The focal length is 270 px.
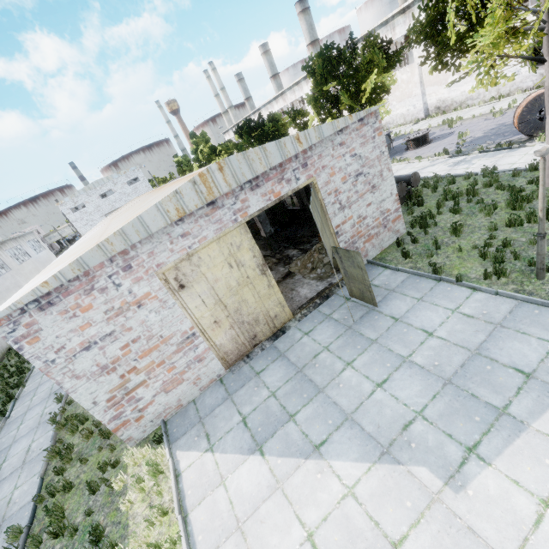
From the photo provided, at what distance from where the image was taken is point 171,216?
6973mm

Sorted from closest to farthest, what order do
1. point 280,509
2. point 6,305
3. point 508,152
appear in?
point 280,509, point 6,305, point 508,152

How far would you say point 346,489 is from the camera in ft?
16.6

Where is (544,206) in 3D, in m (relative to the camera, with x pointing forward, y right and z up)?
(6.14, 6.03, 1.52)

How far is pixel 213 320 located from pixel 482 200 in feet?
38.0

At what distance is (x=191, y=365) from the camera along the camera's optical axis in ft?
27.6

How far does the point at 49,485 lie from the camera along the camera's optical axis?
819 cm

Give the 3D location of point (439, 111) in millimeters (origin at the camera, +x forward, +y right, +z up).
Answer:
(27641, 16628, 16368)

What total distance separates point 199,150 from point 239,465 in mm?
40425

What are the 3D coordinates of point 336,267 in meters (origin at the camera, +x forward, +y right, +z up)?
(11.52, 2.61, 0.31)

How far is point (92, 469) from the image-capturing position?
802 centimetres

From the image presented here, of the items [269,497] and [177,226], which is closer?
[269,497]

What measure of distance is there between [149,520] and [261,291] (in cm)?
608

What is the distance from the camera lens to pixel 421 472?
15.8 ft

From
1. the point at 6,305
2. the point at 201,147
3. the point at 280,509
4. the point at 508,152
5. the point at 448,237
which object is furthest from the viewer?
the point at 201,147

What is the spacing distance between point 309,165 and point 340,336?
5.46 meters

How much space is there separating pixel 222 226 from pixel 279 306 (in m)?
3.37

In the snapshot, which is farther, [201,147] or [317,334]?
[201,147]

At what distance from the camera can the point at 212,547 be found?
5.18m

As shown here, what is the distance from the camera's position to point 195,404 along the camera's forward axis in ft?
27.8

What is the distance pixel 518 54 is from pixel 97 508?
726 inches

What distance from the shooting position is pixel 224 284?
8320 millimetres

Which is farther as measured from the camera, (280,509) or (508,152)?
(508,152)
